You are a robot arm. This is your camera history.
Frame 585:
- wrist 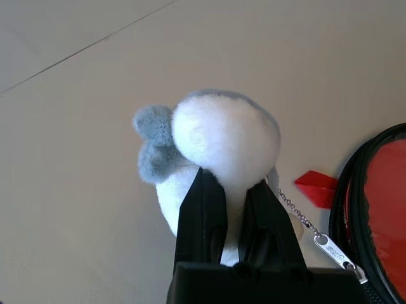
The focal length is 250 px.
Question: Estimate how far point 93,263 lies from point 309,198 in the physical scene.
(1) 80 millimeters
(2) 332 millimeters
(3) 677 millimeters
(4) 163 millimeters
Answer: 4

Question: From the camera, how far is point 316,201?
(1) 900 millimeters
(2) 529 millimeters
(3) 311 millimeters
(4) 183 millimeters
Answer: 4

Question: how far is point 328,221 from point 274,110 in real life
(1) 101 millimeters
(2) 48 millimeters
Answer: 1

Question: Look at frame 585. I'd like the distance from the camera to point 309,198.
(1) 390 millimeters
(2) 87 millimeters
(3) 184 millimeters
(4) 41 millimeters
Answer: 3

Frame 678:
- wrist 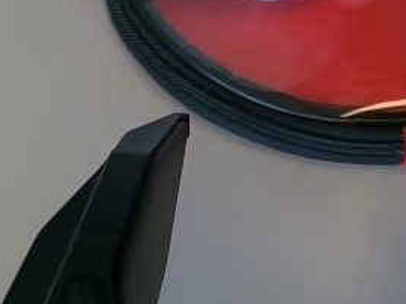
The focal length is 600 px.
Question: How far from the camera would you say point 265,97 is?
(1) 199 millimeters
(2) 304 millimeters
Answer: 1

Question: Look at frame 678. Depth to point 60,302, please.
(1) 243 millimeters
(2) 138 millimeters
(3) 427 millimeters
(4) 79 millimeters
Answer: 4

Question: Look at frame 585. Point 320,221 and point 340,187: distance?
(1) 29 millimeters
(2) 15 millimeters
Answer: 1

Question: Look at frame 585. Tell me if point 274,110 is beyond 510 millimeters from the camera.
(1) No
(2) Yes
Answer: 1

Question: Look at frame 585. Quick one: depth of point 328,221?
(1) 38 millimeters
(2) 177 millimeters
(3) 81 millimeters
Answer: 2

